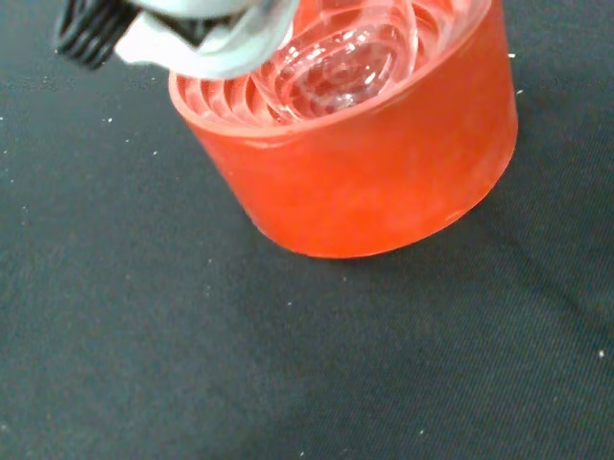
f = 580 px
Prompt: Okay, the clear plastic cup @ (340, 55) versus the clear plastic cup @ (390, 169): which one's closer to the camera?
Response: The clear plastic cup @ (390, 169) is nearer the lens.

